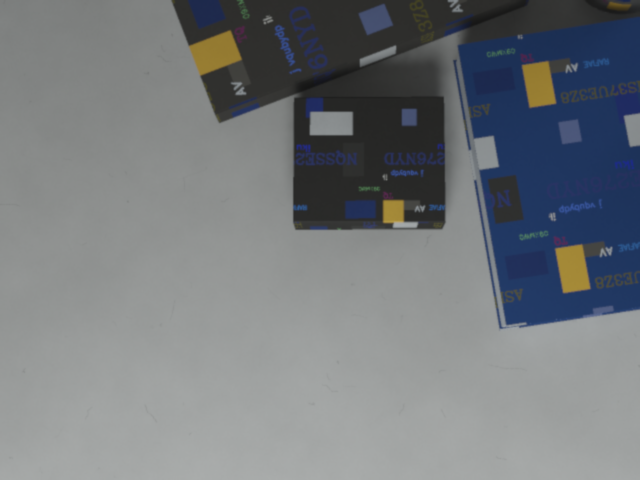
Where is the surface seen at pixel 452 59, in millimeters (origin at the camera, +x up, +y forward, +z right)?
(113, 719, 83)

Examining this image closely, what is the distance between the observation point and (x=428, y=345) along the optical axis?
69.4 centimetres

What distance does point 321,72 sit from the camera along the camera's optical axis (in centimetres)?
69.8

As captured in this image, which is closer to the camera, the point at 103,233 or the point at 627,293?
the point at 627,293

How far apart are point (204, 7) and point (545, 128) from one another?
0.719 feet

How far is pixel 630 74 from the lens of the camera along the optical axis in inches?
26.82

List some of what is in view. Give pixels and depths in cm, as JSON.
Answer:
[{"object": "box", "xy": [369, 163], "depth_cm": 68.1}]

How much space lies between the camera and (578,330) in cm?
69.2

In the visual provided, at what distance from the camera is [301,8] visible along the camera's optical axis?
2.307 ft

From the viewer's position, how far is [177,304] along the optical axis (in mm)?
702

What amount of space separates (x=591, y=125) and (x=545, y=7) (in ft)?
0.301

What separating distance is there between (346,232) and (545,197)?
12.2 cm

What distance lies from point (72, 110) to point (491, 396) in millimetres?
313

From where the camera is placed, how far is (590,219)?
669 mm

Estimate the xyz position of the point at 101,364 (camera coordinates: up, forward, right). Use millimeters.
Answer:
(-75, 698, -132)

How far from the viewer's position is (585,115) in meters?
0.678
